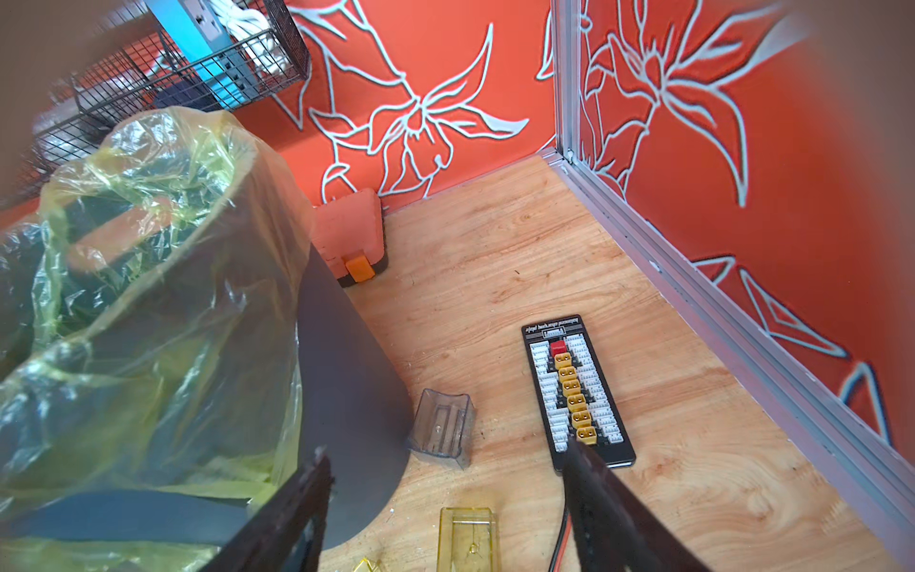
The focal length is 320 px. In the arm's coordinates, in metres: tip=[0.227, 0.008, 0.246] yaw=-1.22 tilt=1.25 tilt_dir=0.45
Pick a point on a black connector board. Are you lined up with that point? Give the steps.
Black connector board: at (577, 392)
Going straight down, the gripper lands at: (532, 556)
Error right in the picture ≈ 0.064 m
Error up in the picture ≈ 0.113 m
Picture right, in the arm's axes = (cos(yaw), sin(yaw)) = (cos(-1.22), sin(-1.22)) = (0.344, -0.939)
Picture up, in the arm's axes = (-sin(yaw), cos(yaw)) = (0.939, 0.344)
Move = error right × picture right + error up × picture up = 0.064 × (0.344, -0.939) + 0.113 × (0.939, 0.344) = (0.128, -0.021) m
Target = tip + move = (0.227, 0.008) + (0.128, -0.021) = (0.355, -0.013) m
Distance to move = √(0.128² + (-0.021)²) = 0.130 m
Lined up (within 0.02 m)? 0.130 ≥ 0.02, so no
